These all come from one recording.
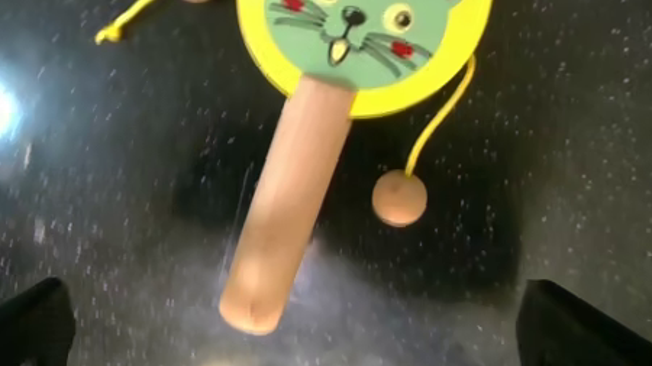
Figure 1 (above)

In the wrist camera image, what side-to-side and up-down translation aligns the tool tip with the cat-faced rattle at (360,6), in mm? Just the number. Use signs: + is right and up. [+18, +54]
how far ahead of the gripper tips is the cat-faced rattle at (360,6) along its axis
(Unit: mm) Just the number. 22
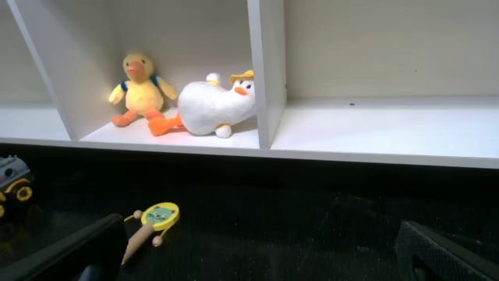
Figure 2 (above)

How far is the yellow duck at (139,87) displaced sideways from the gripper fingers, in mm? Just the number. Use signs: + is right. -198
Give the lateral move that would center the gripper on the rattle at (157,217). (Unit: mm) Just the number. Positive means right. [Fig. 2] -124
